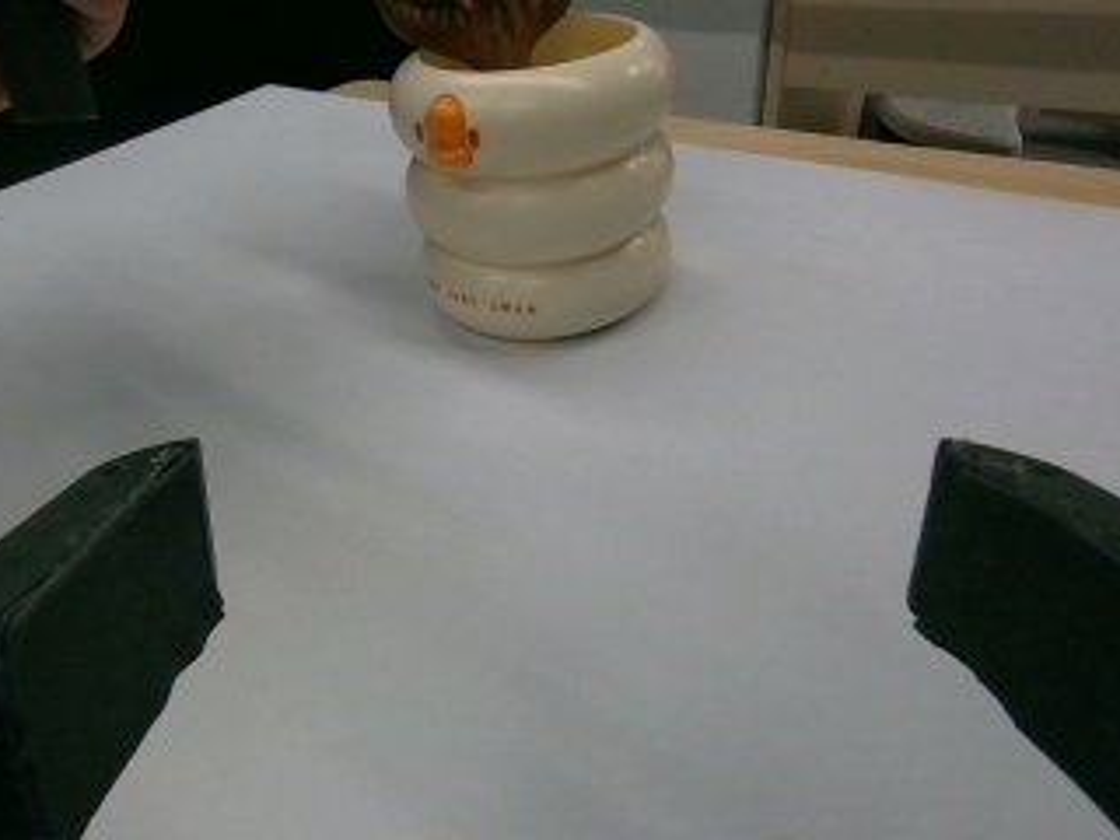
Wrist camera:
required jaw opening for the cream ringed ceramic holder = 9.5 centimeters
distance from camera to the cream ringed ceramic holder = 24.6 centimeters
